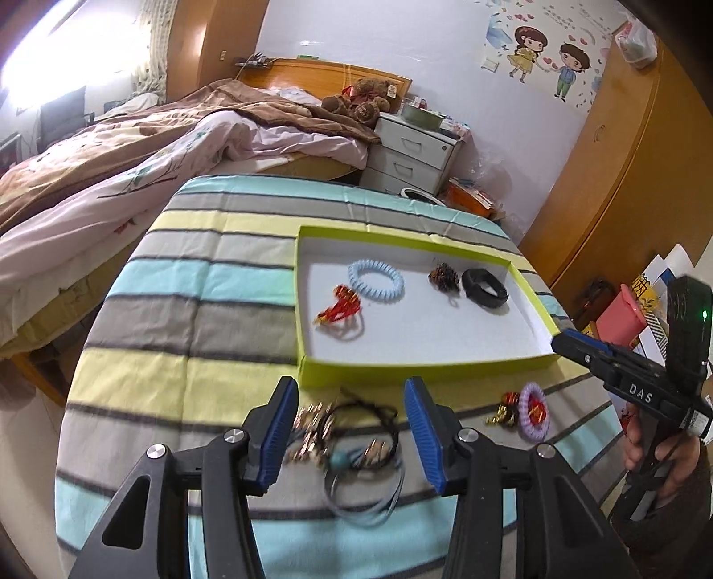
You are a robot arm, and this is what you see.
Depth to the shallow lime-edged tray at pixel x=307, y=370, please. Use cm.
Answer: 15.8cm
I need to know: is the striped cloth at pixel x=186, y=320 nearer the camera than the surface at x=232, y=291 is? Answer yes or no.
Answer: yes
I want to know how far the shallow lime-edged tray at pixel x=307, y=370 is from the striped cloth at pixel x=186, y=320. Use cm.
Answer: 10.3cm
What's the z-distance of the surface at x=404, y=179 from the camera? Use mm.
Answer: 1236mm
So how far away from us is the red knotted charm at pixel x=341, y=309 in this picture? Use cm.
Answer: 20.9cm
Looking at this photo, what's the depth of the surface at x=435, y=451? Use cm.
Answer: 7.2cm
